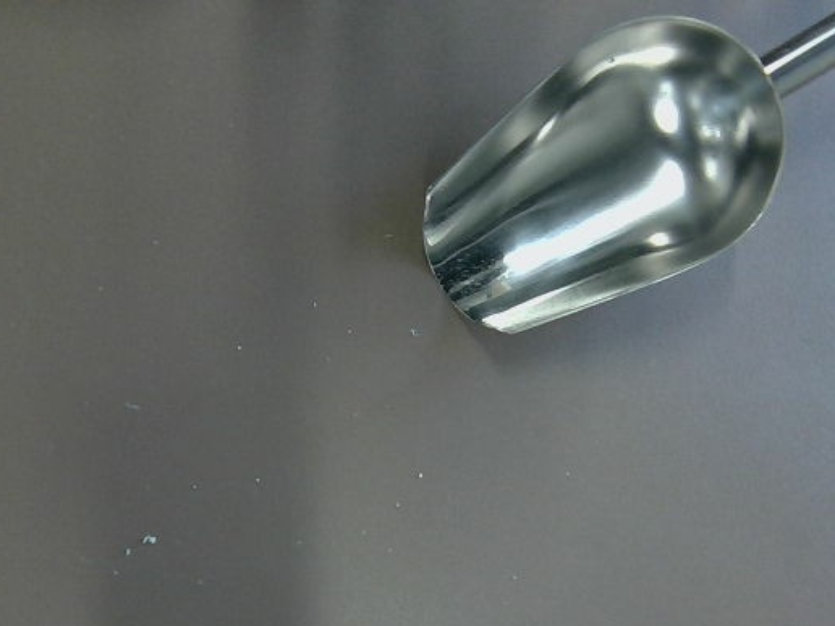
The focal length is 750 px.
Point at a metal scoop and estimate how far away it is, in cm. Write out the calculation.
Pixel: (636, 162)
Opposite edges: (602, 37), (753, 221)
Size in pixels = √((753 - 602)² + (221 - 37)²) = 238 px
Actual size ≈ 9.4 cm
Distance = focal length · actual size / size in pixels = 750 · 9.4 / 238 = 29.6 cm
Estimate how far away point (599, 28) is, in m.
0.33
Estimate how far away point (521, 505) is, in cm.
32.9
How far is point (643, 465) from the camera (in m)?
0.33
